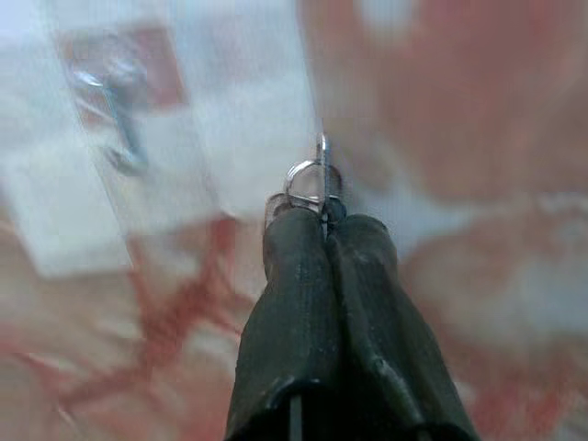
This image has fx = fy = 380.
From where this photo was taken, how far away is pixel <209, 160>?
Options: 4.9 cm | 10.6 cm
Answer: 10.6 cm
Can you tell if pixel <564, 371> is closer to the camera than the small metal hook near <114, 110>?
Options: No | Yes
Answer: No
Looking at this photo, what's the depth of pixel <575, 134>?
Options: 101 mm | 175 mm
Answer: 101 mm
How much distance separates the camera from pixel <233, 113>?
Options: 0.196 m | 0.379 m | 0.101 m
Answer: 0.101 m
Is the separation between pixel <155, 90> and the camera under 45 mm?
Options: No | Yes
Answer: No
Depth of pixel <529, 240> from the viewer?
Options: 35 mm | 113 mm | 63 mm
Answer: 113 mm
